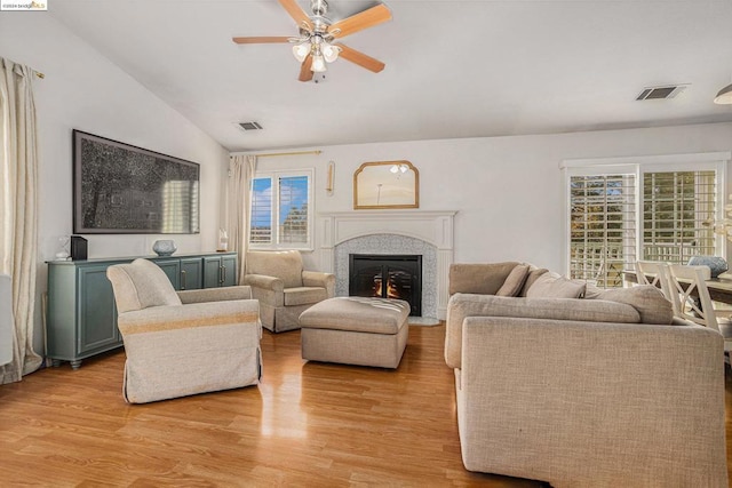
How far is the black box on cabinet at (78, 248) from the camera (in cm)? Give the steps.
Opposite edges: (78, 235), (78, 261)
Physical span ≈ 22.2 cm
Span in pixels = 261 - 235 = 26 px
Focal length ≈ 360 px
Distance = focal length × physical span / span in pixels = 360 × 22.2 / 26 = 307.4 cm
